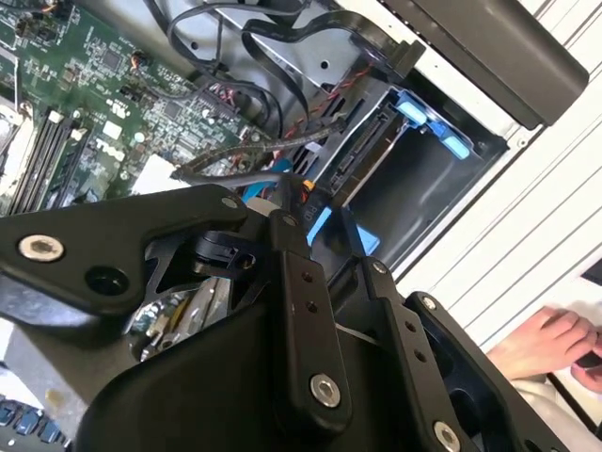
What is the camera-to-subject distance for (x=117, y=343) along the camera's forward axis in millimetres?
69

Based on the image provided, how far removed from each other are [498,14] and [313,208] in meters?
0.123

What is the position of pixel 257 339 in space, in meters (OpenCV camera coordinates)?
(-0.009, 0.025, 0.079)

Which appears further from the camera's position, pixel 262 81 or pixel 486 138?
pixel 262 81

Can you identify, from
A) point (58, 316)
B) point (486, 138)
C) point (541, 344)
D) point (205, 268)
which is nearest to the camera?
point (58, 316)

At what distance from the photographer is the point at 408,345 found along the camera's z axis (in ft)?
0.292

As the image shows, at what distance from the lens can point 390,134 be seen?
202 mm

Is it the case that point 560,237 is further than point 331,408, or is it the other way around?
point 560,237

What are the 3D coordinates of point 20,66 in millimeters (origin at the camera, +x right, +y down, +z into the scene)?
(-230, -130, 303)

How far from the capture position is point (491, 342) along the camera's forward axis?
46.3cm

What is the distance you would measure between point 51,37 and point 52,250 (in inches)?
12.39

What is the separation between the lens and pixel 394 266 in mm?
225

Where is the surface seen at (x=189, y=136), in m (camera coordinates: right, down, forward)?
(-0.098, -0.078, 0.331)

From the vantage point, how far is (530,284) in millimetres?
423

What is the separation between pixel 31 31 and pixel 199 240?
0.309m

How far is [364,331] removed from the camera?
105 millimetres

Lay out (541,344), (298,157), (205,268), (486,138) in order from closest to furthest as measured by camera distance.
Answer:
(205,268), (486,138), (298,157), (541,344)

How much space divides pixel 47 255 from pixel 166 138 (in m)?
0.289

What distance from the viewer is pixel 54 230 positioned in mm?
70

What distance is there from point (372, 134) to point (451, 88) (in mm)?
45

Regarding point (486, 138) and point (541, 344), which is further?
point (541, 344)

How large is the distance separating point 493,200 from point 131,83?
0.357 meters

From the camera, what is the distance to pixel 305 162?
0.259 m
